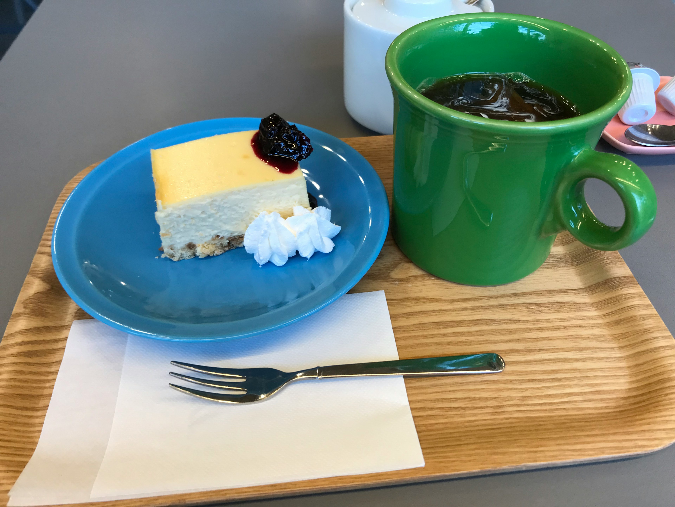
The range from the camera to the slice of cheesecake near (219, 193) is 31 centimeters.
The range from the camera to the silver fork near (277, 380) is 25 centimeters.
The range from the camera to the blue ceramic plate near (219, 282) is 30 centimeters.
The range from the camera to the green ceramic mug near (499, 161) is 24 centimeters.
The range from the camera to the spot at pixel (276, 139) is 32 centimeters.
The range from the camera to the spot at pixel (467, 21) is 28 centimeters.
